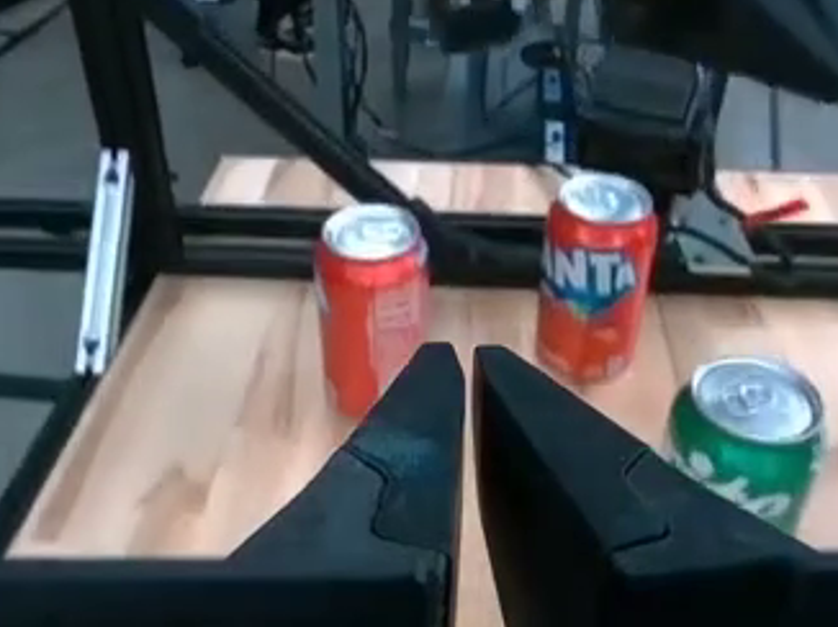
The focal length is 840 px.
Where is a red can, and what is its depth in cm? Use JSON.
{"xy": [371, 250], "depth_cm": 45.3}
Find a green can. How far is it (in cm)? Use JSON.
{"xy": [749, 409], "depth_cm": 34.6}
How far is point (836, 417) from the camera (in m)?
0.508
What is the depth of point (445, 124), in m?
2.543
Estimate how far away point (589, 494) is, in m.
0.067
